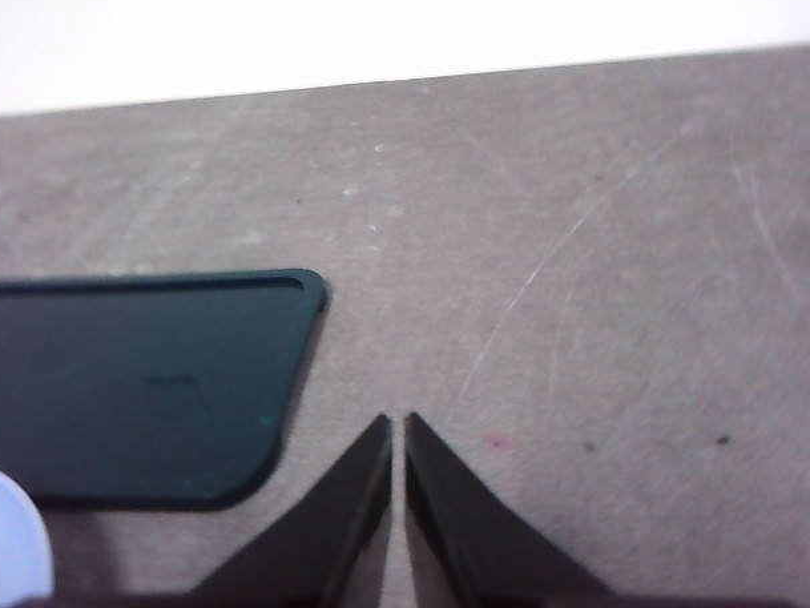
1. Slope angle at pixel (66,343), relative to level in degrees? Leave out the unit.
1
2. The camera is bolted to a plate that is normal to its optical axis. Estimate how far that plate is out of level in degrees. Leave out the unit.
53
